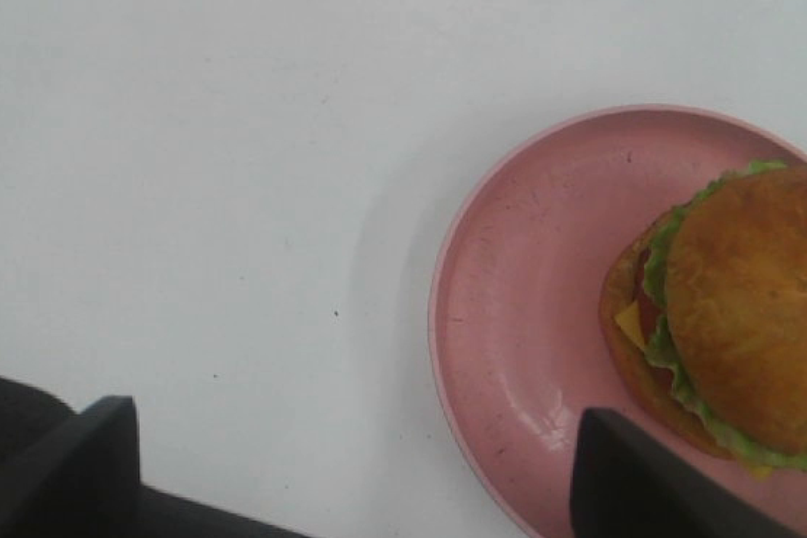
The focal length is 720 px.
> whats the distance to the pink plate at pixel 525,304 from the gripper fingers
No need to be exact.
0.21m
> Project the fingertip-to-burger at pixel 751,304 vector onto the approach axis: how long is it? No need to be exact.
0.11m
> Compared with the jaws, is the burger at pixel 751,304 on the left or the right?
right
